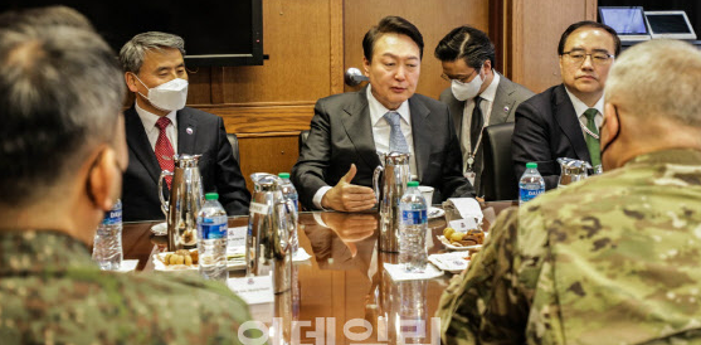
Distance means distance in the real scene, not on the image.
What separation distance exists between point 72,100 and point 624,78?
2.99 ft

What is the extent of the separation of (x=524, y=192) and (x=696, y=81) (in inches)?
51.3

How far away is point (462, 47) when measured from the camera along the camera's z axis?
4.25 meters

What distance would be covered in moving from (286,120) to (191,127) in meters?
1.62

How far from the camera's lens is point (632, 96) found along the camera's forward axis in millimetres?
1278

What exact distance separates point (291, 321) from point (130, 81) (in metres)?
1.85

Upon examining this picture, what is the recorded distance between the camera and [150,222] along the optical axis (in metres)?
2.56

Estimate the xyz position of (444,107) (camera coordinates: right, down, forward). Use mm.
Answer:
(423, -291, 3347)

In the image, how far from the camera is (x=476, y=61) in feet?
13.6

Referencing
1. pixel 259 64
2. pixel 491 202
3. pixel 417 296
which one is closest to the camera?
pixel 417 296

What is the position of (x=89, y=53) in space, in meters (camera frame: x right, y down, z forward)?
(-0.31, -0.14, 0.89)

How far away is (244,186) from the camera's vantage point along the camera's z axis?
310 cm

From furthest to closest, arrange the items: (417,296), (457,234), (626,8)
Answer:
(626,8) → (457,234) → (417,296)

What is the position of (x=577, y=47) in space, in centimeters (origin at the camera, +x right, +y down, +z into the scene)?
(97, -54, 321)

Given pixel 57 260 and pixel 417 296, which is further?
pixel 417 296

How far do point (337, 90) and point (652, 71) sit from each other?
3.51m

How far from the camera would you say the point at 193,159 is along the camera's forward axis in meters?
2.18

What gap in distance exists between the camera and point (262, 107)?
15.2 ft

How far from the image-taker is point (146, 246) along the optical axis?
2220 millimetres

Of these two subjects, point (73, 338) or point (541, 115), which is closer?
point (73, 338)

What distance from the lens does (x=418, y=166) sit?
3154 millimetres

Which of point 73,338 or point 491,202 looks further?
point 491,202

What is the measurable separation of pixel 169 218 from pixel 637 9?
4.43 m
